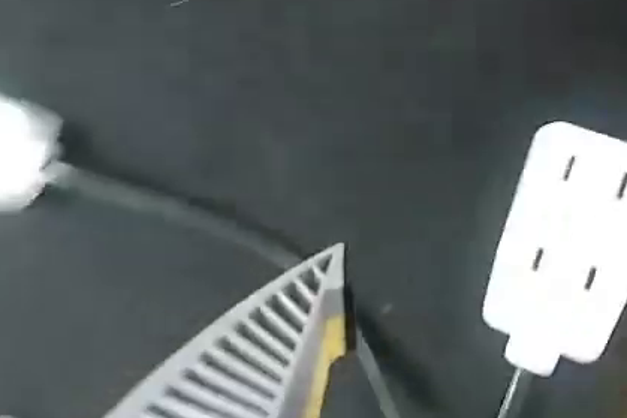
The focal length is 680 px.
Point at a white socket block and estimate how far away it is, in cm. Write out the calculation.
Position in the image: (579, 244)
Opposite edges: (532, 370), (609, 139)
Size in the image = sqrt((609 - 532)^2 + (370 - 139)^2) = 243 px
Physical size ≈ 6.0 cm
Distance = focal length * physical size / size in the image = 680 * 6.0 / 243 = 16.8 cm
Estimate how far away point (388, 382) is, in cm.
17.8
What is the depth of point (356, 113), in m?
0.19
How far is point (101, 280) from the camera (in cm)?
19.7
